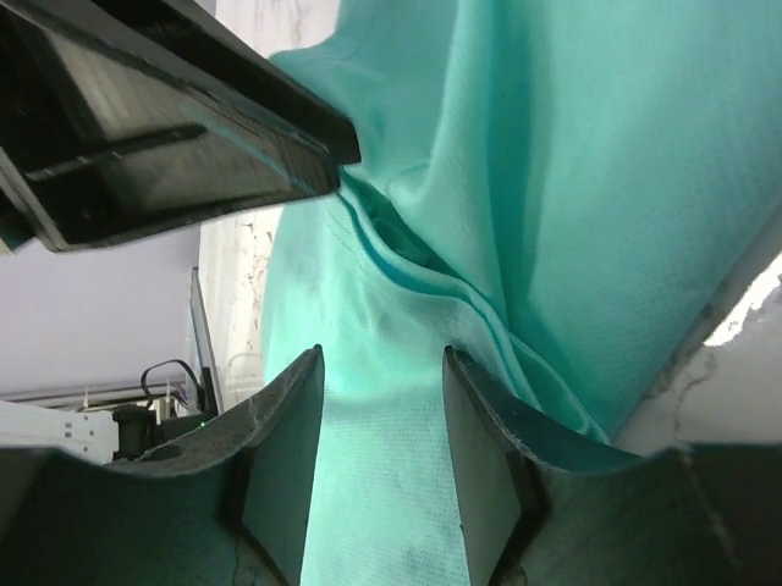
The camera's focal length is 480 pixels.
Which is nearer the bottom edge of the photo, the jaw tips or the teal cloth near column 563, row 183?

the jaw tips

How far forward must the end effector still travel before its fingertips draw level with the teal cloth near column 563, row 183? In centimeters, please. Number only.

1.9

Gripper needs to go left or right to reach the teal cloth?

right

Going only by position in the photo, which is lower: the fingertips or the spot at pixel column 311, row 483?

the spot at pixel column 311, row 483

